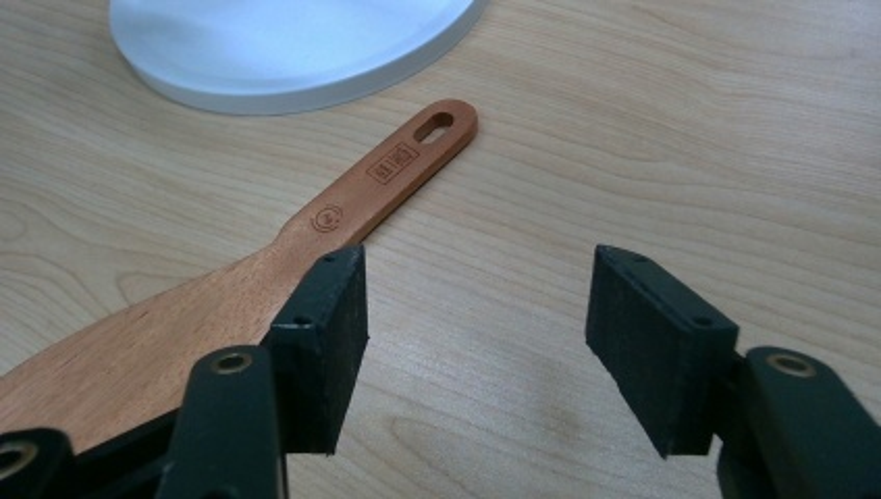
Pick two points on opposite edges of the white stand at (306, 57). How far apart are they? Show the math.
Actual size ~ 15.3 cm
Endpoints: (125, 57), (439, 57)
Size in the image = 439 - 125 = 314 px
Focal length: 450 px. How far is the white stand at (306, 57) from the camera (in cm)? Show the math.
Distance = focal length * actual size / size in the image = 450 * 15.3 / 314 = 21.9 cm
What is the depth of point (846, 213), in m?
0.159
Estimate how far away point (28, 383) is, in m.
0.142
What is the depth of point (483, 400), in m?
0.136
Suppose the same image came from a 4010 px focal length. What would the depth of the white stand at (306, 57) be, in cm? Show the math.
Distance = focal length * actual size / size in the image = 4010 * 15.3 / 314 = 195.4 cm
